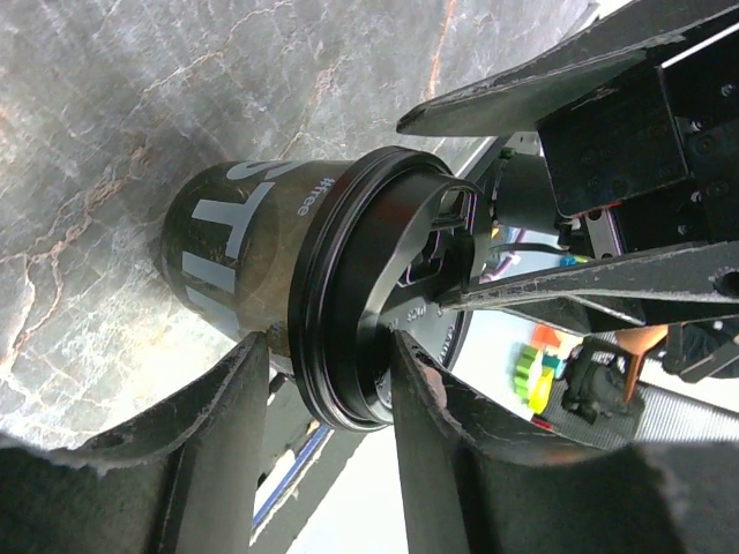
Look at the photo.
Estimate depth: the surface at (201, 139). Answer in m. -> 0.194 m
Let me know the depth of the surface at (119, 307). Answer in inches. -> 7.2 in
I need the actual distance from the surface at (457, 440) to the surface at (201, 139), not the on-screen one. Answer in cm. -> 16.5 cm
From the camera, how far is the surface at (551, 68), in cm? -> 15.9 cm
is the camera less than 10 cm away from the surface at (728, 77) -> no
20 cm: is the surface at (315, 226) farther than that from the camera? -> no
